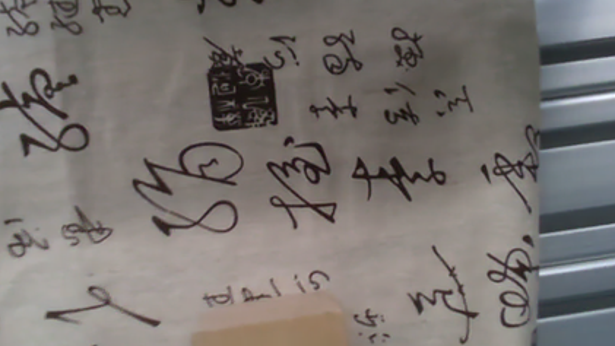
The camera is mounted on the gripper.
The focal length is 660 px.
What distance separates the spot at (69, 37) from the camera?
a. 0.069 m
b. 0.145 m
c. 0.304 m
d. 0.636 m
c.
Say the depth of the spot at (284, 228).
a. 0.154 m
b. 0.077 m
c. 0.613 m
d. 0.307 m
d.
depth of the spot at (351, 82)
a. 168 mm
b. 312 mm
b.
